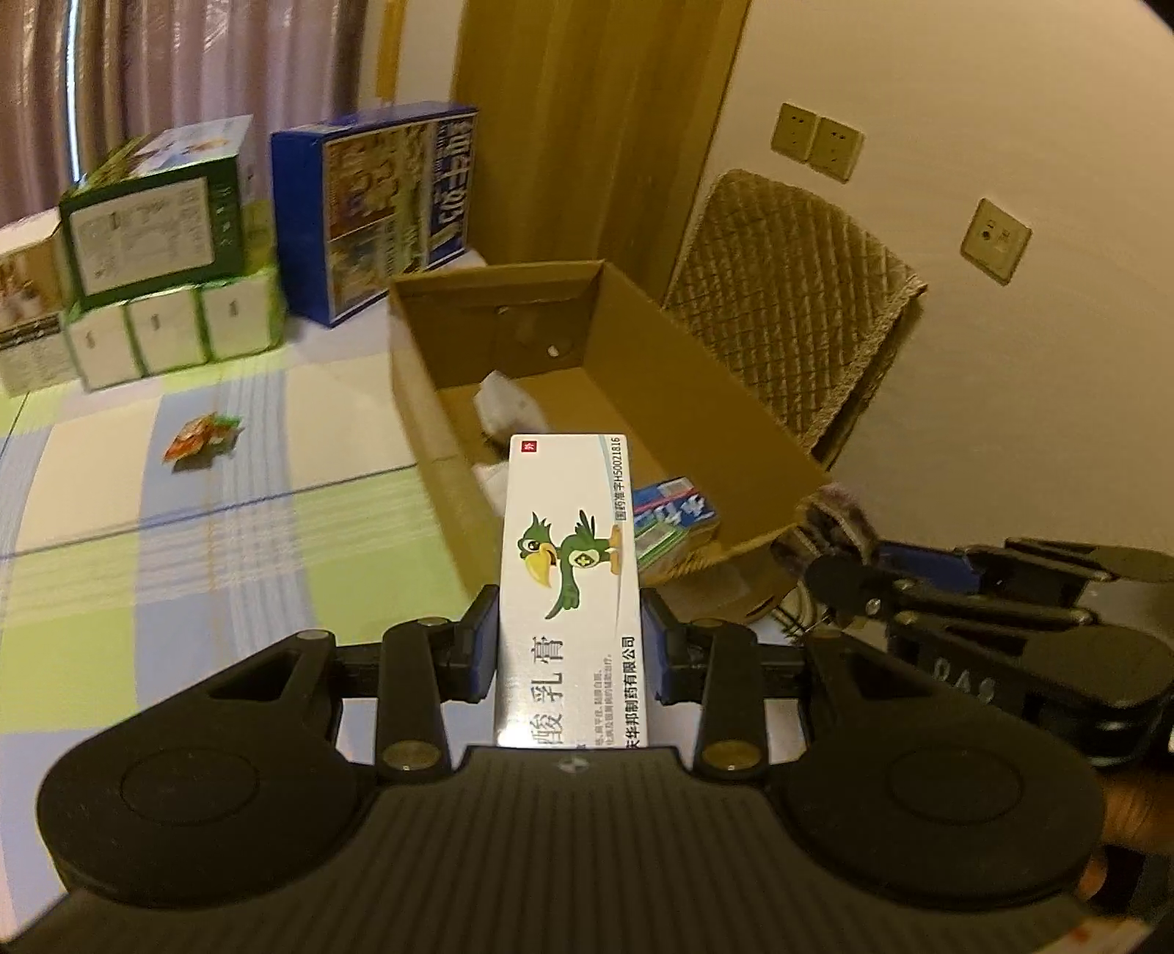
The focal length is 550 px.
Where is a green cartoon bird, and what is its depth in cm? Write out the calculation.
Pixel: (580, 551)
Endpoints: (529, 572), (619, 533)
Apparent size = √((619 − 529)² + (572 − 533)²) = 98 px
True size ≈ 2.8 cm
Distance from the camera = focal length × true size ÷ apparent size = 550 × 2.8 ÷ 98 = 15.7 cm
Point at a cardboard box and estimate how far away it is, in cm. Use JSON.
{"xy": [389, 173], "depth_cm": 53.7}
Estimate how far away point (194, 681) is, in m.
0.280
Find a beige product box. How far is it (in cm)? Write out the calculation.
Pixel: (569, 617)
Endpoints: (500, 590), (637, 590)
Apparent size = 637 − 500 = 137 px
True size ≈ 3.7 cm
Distance from the camera = focal length × true size ÷ apparent size = 550 × 3.7 ÷ 137 = 14.9 cm
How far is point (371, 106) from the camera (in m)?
1.002
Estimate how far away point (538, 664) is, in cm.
13.3
